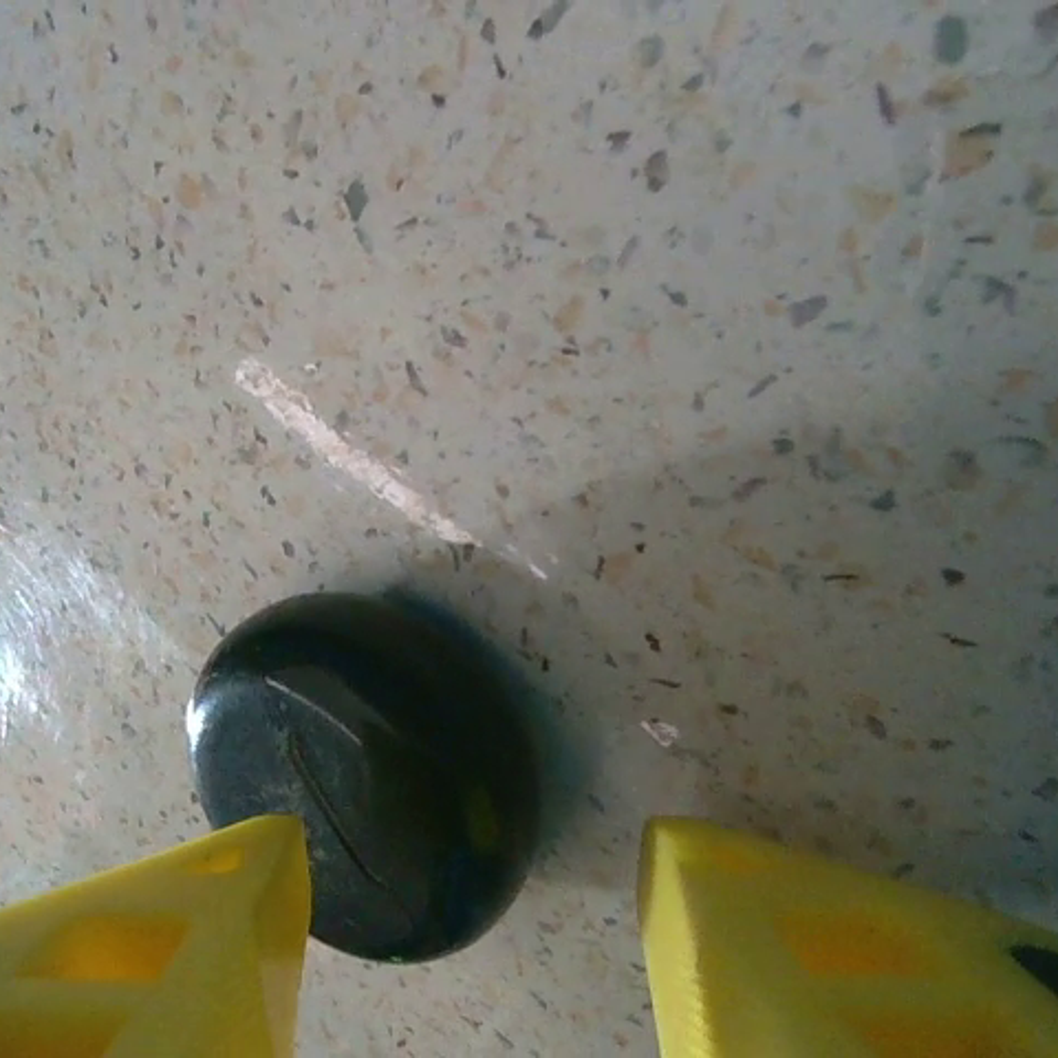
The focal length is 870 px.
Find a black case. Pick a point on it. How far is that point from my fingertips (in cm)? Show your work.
Where the fingertips would meet: at (472, 858), depth ≈ 9.3 cm
Black case: at (364, 772), depth ≈ 9.6 cm
Forward = object depth - fingertip depth = 9.6 - 9.3 = 0.3 cm
Right of the fingertips ≈ -1.2 cm
Down from the fingertips ≈ -0.8 cm
Total distance = √(forward² + right² + down²) = √(0.3² + (-1.2)² + (-0.8)²) = 1.5 cm
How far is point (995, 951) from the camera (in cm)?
6.1
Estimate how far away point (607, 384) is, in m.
0.089
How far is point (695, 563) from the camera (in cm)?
9.0
